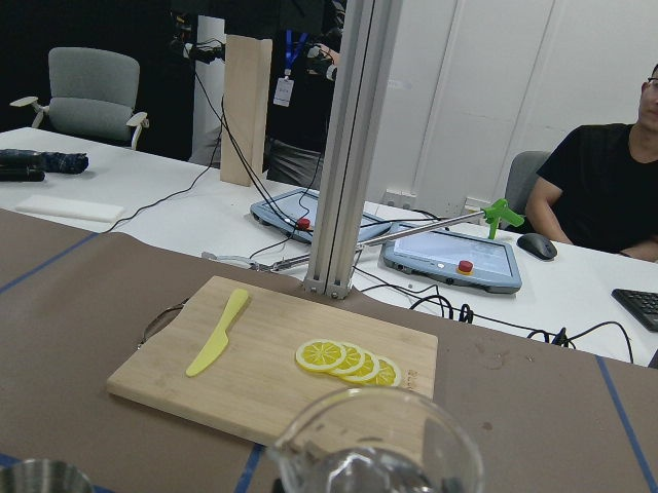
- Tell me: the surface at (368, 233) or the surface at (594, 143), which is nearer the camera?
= surface at (368, 233)
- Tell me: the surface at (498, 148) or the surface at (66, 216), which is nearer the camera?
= surface at (66, 216)
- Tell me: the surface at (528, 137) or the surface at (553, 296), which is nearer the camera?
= surface at (553, 296)
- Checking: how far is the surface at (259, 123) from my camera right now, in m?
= 1.33
